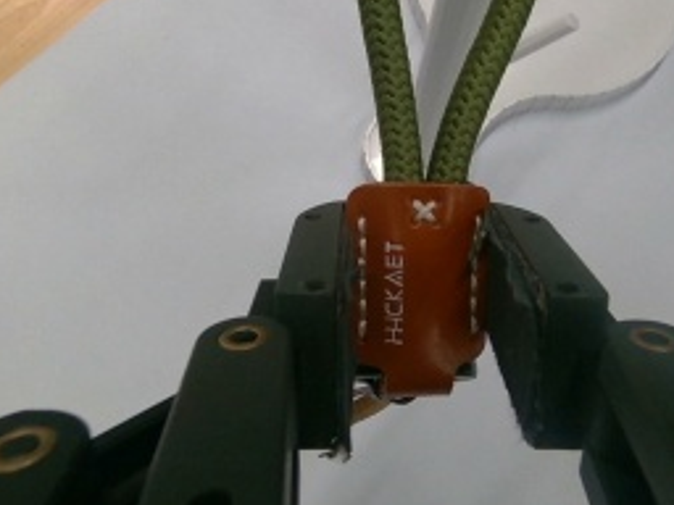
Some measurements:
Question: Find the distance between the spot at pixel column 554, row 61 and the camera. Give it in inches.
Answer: 12.5 in, roughly.

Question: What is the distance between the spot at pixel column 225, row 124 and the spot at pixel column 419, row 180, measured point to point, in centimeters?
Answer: About 23.5 cm.

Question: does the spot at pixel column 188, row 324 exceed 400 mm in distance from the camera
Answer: no

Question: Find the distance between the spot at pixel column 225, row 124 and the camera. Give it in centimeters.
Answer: Its depth is about 32.3 cm.

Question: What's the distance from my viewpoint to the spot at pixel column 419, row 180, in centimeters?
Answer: Roughly 10.8 cm.

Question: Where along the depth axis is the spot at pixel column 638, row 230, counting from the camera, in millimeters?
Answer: It's 307 mm away.

